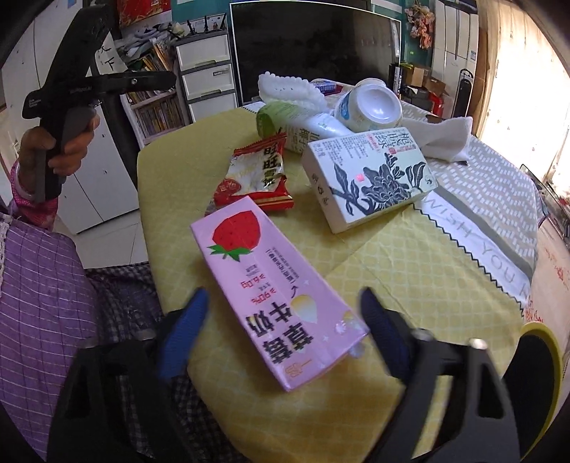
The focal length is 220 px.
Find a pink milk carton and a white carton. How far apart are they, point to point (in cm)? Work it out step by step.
Pink milk carton: at (274, 289), depth: about 11.7 cm
White carton: at (367, 178), depth: about 16.8 cm
Offset across the image: about 10.6 cm
Depth offset = 16.8 - 11.7 = 5.1 cm
Total distance = sqrt(offset across the image^2 + depth offset^2) = sqrt(10.6^2 + 5.1^2) = 11.8 cm
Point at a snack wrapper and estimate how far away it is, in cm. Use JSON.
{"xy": [258, 175], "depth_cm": 22.6}
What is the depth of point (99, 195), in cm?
108.0
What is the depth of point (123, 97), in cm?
90.4
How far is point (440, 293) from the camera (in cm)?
13.7
